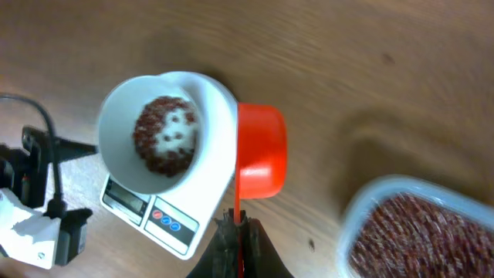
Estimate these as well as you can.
1. Compared with 23 centimetres, is the bowl at pixel 140,89 wider?
1. Yes 2. No
2.
2. To get the scale at pixel 170,215 onto the bowl at pixel 140,89, is the required image direction down or up?
1. up 2. down
1.
